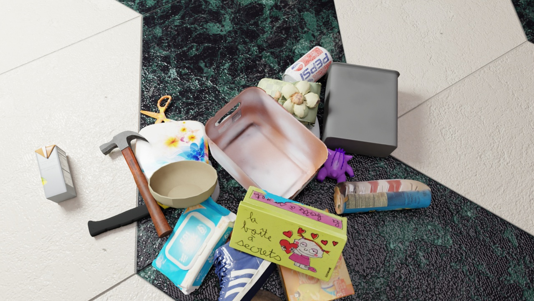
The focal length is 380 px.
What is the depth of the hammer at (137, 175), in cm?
90.7
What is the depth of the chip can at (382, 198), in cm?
95.2
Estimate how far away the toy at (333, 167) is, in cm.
98.2
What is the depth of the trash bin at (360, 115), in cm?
102.5
